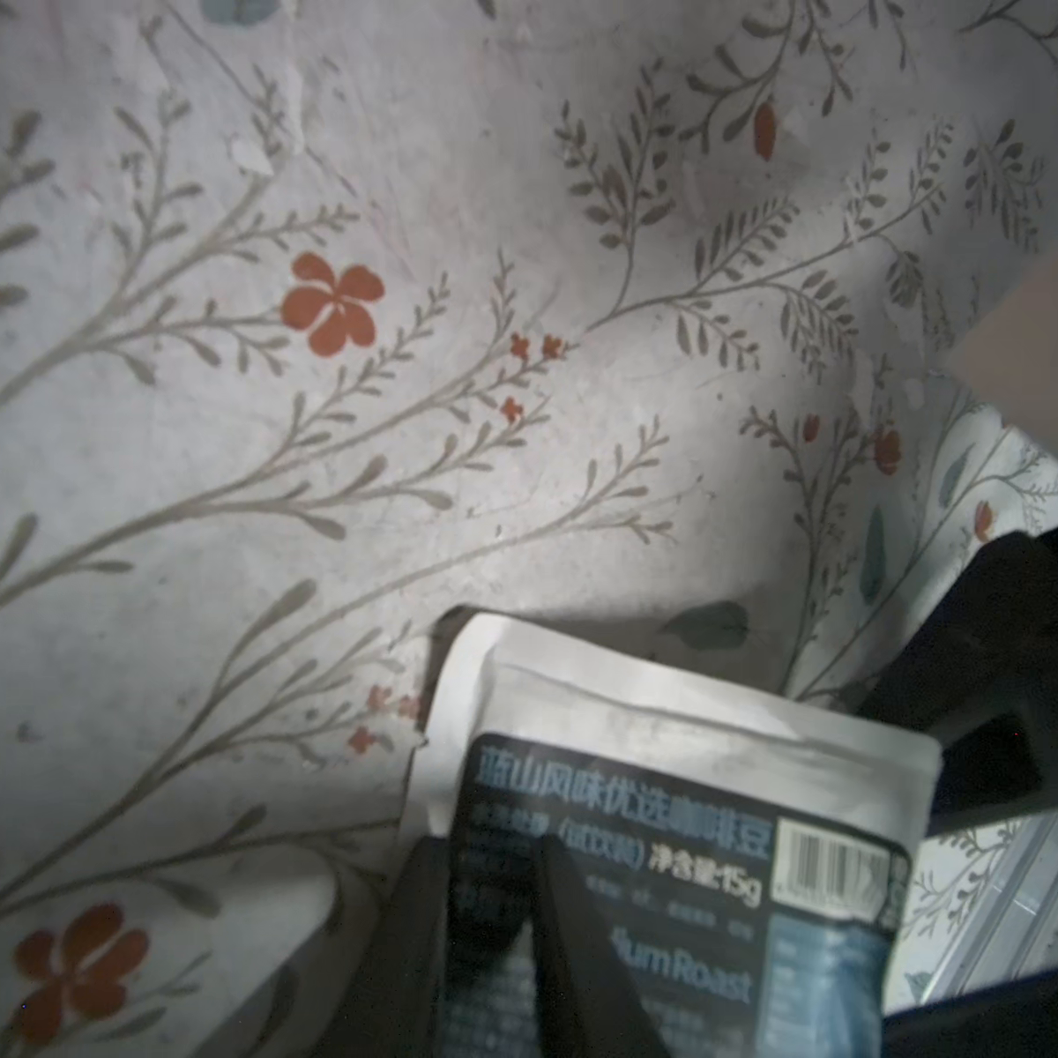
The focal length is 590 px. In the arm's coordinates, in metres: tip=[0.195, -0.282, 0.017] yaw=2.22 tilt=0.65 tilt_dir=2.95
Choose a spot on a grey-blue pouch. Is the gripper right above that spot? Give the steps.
Grey-blue pouch: at (692, 823)
Where the gripper would land: (484, 862)
Offset right in the picture ≈ 0.028 m
Offset up in the picture ≈ 0.007 m
Picture right, in the arm's axes = (cos(yaw), sin(yaw)) = (cos(2.22), sin(2.22)) = (-0.605, 0.797)
Picture up, in the arm's axes = (-sin(yaw), cos(yaw)) = (-0.797, -0.605)
Move = offset right × picture right + offset up × picture up = 0.028 × (-0.605, 0.797) + 0.007 × (-0.797, -0.605) = (-0.023, 0.018) m
Target = tip + move = (0.195, -0.282) + (-0.023, 0.018) = (0.172, -0.264) m
Length of the move = √((-0.023)² + 0.018²) = 0.029 m
Lined up (within 0.02 m)? 0.029 ≥ 0.02, so no
